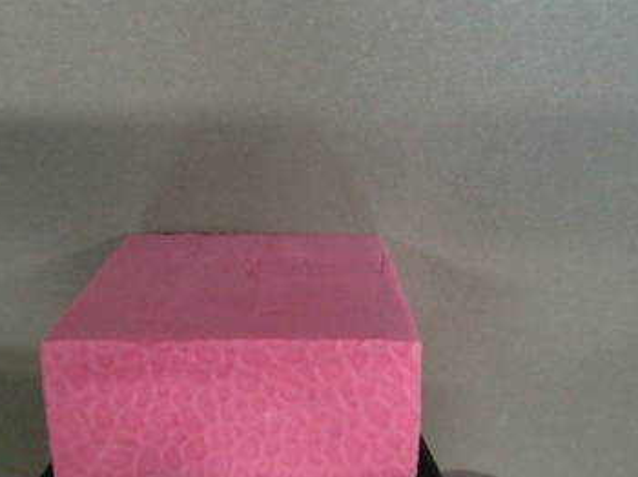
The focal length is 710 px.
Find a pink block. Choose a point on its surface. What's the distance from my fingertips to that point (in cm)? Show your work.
Where the fingertips would meet: pixel (249, 430), depth ≈ 16.4 cm
Pink block: pixel (232, 375), depth ≈ 10.7 cm
Forward = object depth − fingertip depth = 10.7 − 16.4 = -5.7 cm
Right of the fingertips ≈ 0.1 cm
Down from the fingertips ≈ -2.9 cm
Straight-line distance = √(forward² + right² + down²) = √((-5.7)² + 0.1² + (-2.9)²) = 6.4 cm
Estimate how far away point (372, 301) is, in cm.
12.3
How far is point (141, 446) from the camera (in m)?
0.109
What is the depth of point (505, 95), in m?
0.160
